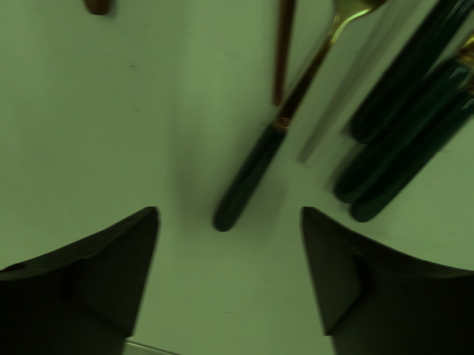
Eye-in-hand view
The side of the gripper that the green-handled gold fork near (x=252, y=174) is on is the right.
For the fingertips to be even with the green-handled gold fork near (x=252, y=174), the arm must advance 2.2 cm.
